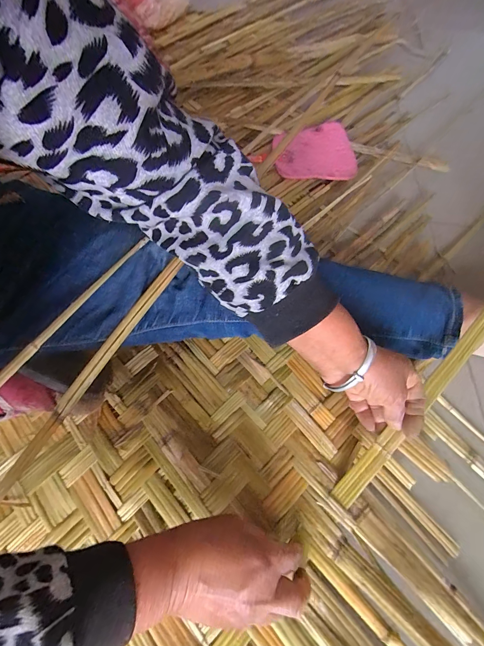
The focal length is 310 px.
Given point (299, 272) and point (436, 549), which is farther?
point (436, 549)

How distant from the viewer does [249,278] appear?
0.255m

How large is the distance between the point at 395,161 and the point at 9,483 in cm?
83.4

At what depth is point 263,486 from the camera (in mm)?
340

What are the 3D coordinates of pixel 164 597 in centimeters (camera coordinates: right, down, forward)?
(-5.8, 20.4, 22.7)

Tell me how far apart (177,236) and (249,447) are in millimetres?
246

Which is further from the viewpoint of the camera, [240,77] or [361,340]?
[240,77]

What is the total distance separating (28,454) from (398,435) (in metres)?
0.375

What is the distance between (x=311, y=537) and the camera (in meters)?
0.322

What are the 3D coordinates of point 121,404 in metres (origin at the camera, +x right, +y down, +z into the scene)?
(-0.150, 0.101, 0.379)

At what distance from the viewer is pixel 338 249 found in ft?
1.684

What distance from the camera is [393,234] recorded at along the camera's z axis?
56.4cm

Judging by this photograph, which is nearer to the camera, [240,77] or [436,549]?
[436,549]

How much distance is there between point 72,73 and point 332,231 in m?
0.450

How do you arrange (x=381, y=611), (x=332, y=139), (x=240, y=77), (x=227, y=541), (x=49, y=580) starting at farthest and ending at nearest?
(x=240, y=77) → (x=332, y=139) → (x=381, y=611) → (x=227, y=541) → (x=49, y=580)

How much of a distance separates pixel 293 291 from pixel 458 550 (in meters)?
0.361

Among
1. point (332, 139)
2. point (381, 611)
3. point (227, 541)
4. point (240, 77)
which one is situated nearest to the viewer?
point (227, 541)

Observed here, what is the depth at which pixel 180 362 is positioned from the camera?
0.398 metres

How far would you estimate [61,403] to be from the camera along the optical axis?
29.5 cm

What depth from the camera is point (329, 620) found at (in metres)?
0.302

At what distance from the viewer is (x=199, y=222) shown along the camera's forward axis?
0.256 meters

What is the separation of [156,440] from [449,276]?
1.780 feet

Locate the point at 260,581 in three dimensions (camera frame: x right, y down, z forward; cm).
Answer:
(1.5, 20.8, 24.6)
